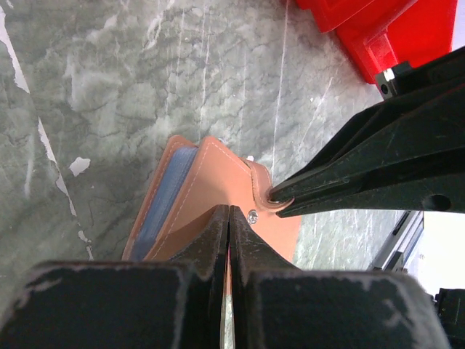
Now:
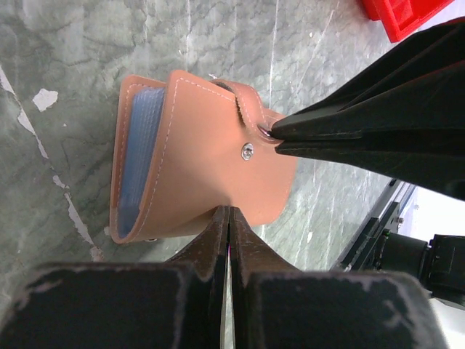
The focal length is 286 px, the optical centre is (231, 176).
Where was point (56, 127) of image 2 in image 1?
[85, 189]
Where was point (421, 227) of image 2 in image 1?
[426, 279]
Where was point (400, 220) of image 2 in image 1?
[405, 271]
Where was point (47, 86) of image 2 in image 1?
[82, 155]
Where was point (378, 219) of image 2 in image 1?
[382, 269]
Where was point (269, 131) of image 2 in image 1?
[272, 193]
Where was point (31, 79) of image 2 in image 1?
[70, 150]
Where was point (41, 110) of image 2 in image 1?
[75, 175]
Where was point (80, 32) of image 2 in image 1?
[113, 110]
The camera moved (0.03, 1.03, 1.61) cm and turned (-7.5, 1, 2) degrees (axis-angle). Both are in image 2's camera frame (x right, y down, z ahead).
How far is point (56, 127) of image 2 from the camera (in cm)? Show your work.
Same point in image 1: (85, 189)
Lens distortion: small
Corrected for the turn = (85, 189) rotated by (7.5, -1, -2) degrees = (78, 157)
Disparity in y = 157 − 127 = 30 px
Pixels from centre = 157 − 176 = -19 px
Depth = (focal length × move down − pixels from centre × move ahead) / disparity = (286 × 1.03 − (-19) × 1.61) / 30 = (294.58 − (-30.59)) / 30 = 325.17 / 30 = 10.8 cm
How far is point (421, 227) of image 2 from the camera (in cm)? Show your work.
Same point in image 1: (426, 279)
Lens distortion: small
Corrected for the turn = (426, 279) rotated by (7.5, -1, -2) degrees = (415, 231)
Disparity in x = 415 − 421 = -6 px, too small to triangulate
Estimated depth ≈ 69.9 cm
